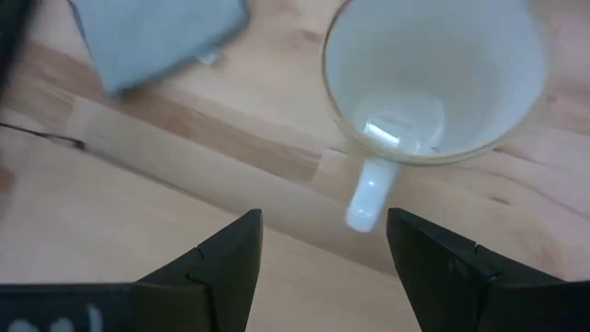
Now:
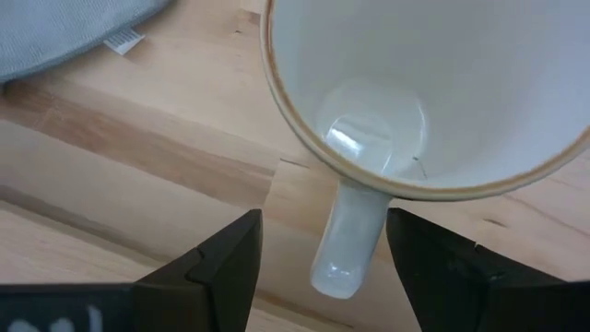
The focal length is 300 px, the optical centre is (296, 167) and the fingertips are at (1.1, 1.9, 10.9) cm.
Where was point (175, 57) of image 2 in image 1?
[247, 68]
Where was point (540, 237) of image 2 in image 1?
[539, 214]
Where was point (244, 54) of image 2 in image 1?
[300, 66]
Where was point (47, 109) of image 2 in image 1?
[154, 106]
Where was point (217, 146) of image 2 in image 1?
[277, 135]
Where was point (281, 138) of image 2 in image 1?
[327, 130]
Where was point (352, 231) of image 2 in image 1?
[372, 186]
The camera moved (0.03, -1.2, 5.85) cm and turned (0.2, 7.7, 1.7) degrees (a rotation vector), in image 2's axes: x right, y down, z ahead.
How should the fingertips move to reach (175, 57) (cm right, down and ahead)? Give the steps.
In image 1: (247, 68)
Lens distortion: small
Without the rotation = (247, 68) rotated by (-0.2, -7.7, -1.7) degrees = (201, 68)
Parallax in x = 201 - 175 = 26 px
Pixels from centre = 201 - 296 = -95 px
Depth = (focal length × move right - pixels from centre × move ahead) / parallax = (300 × 0.03 - (-95) × 5.85) / 26 = (9 - (-555.75)) / 26 = 564.75 / 26 = 21.7 cm
Right of the camera = (x - centre x) × depth / focal length = (175 - 296) × 21.7 / 300 = -8.8 cm
Down from the camera = (y - centre y) × depth / focal length = (57 - 167) × 21.7 / 300 = -8.0 cm
From the fingertips = (right, down, depth) - fingertips = (-8.8, -8.0, 21.7) - (1.1, 1.9, 10.9) = (-9.9, -9.9, 10.8) cm
Is that point where the fingertips would close? no
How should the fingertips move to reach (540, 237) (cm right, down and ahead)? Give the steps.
In image 1: (539, 214)
Lens distortion: small
Without the rotation = (539, 214) rotated by (-0.2, -7.7, -1.7) degrees = (480, 205)
Parallax in x = 480 - 540 = -60 px
Pixels from centre = 480 - 296 = 184 px
Depth = (focal length × move right - pixels from centre × move ahead) / parallax = (300 × 0.03 - 184 × 5.85) / (-60) = (9 - 1076.4) / (-60) = -1067.4 / (-60) = 17.8 cm
Right of the camera ≈ 14.7 cm
Down from the camera ≈ 4.2 cm
From the fingertips = (right, down, depth) - fingertips = (14.7, 4.2, 17.8) - (1.1, 1.9, 10.9) = (13.6, 2.3, 6.9) cm
Is that point where the fingertips would close? no
